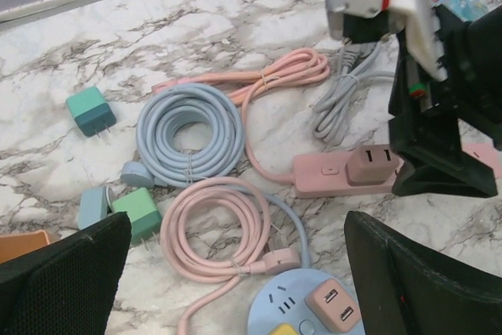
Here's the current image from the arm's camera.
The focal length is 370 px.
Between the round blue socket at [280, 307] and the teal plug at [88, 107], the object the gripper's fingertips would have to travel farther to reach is the teal plug.
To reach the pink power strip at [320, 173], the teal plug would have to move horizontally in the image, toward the right.
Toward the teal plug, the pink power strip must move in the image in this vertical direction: up.
